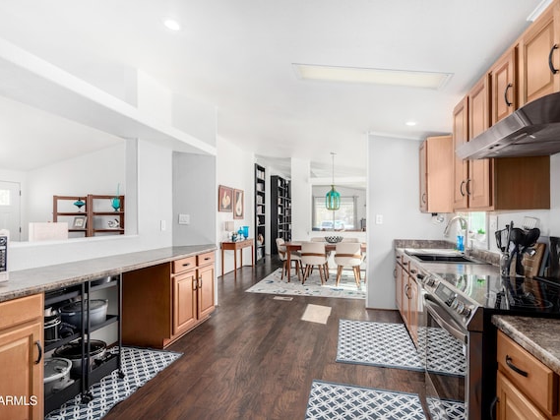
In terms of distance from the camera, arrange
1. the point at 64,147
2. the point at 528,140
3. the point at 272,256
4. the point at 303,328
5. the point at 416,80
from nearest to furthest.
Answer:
the point at 528,140, the point at 416,80, the point at 303,328, the point at 64,147, the point at 272,256

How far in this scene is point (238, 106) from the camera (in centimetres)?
401

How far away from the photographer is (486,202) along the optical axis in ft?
7.06

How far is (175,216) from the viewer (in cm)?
434

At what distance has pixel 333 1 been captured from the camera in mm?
1744

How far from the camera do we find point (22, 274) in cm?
205

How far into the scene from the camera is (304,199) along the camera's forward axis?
25.8 ft

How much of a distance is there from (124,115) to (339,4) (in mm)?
1821

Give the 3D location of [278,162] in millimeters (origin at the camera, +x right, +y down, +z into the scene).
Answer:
(-53, -1338, 9282)

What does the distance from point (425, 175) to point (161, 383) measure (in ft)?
11.0

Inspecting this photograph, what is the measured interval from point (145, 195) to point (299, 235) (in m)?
4.72

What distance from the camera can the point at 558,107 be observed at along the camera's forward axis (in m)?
1.22

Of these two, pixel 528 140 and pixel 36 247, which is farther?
pixel 36 247

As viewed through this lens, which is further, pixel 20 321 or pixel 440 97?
pixel 440 97

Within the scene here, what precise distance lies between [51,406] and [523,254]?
3005 millimetres

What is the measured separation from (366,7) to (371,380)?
2.44 meters

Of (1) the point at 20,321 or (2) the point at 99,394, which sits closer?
(1) the point at 20,321

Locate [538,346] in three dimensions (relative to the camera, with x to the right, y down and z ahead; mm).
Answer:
(793, 419, 1000)

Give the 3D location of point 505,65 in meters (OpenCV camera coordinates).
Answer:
(1.30, -0.83, 1.88)

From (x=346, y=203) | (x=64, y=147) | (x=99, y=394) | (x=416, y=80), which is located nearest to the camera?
(x=99, y=394)

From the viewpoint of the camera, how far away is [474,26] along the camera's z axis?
1.78 metres

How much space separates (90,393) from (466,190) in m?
3.05

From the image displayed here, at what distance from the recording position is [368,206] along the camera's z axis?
170 inches
